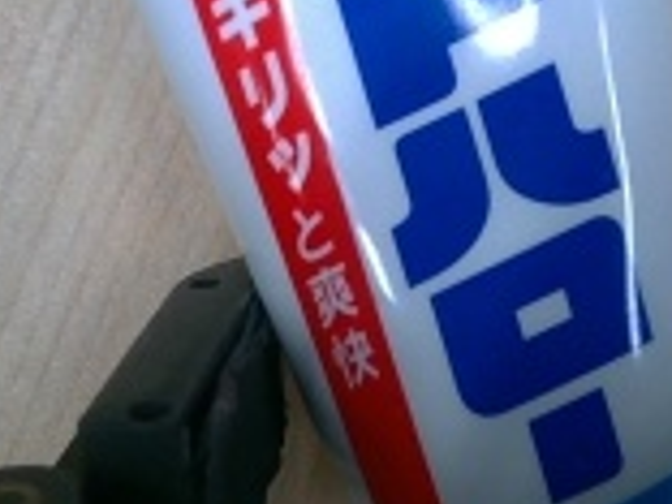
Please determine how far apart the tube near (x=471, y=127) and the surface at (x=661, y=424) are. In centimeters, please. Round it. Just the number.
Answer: 3
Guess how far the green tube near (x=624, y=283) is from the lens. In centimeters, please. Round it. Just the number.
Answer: No green tube in view
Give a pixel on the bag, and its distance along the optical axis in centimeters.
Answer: No bag in view
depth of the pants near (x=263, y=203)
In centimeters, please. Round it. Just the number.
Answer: No pants in view
